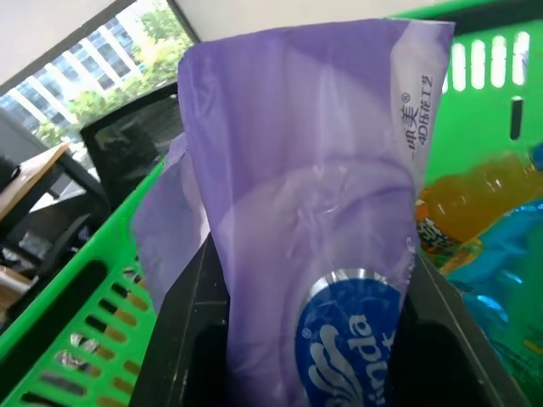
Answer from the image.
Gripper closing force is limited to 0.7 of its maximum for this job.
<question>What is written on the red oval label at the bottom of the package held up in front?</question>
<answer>The oval label is blue, not red, and it reads "Vinda".</answer>
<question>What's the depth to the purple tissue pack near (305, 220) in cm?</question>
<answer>about 6.3 cm</answer>
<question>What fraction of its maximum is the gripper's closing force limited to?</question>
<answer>The closing force is limited to 0.7 of its maximum.</answer>
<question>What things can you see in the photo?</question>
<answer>I can see a purple package, a green plastic basket, a bottle of orange drink, a shiny blue package, black gripper fingers, and a window.</answer>
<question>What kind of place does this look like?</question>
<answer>Indoors, by a window</answer>
